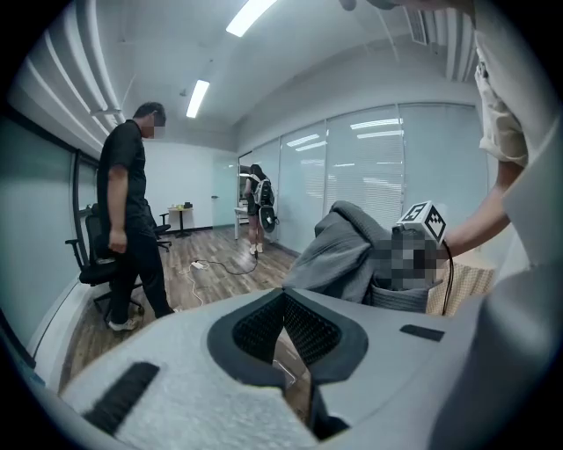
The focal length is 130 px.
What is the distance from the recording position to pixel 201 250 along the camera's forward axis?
7.794ft

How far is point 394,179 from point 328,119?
4.725 feet

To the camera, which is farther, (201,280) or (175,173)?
(175,173)

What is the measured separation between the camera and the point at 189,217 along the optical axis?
3.435 meters

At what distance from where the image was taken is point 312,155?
2141mm

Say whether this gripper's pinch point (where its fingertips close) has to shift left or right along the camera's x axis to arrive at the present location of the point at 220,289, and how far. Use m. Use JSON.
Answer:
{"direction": "left", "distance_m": 0.711}

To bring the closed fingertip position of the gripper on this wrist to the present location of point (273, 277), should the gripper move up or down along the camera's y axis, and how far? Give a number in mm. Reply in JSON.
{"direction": "down", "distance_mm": 643}

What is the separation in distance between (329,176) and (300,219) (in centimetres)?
92.9

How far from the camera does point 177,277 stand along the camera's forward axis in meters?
1.412

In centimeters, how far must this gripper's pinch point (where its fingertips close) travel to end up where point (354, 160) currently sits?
208.0

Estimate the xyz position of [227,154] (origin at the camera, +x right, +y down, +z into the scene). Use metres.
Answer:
(-1.821, -2.327, 3.910)

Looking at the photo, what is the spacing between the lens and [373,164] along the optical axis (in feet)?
4.852

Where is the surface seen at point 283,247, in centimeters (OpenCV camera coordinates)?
(2.2, 49.2, 282.8)

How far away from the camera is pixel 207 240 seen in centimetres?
293.9

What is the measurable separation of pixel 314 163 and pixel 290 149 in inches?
27.40

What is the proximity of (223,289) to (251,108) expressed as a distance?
4.355m

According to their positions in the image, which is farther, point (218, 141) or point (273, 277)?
point (218, 141)

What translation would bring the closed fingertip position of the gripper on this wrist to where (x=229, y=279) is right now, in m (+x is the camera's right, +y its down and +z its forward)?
(-0.690, 0.644, 1.453)

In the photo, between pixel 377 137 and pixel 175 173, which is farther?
pixel 175 173

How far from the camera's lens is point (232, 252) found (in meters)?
2.377

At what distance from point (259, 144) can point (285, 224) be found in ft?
7.433

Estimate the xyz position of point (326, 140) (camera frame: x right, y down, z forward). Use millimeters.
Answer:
(724, -1389, 1913)

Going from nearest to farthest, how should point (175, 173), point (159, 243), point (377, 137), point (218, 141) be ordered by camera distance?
point (377, 137)
point (159, 243)
point (175, 173)
point (218, 141)

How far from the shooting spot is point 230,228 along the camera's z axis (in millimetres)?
4286

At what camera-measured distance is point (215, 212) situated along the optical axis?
396.1 centimetres

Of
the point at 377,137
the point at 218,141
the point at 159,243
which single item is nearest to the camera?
the point at 377,137

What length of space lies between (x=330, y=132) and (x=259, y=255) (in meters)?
2.446
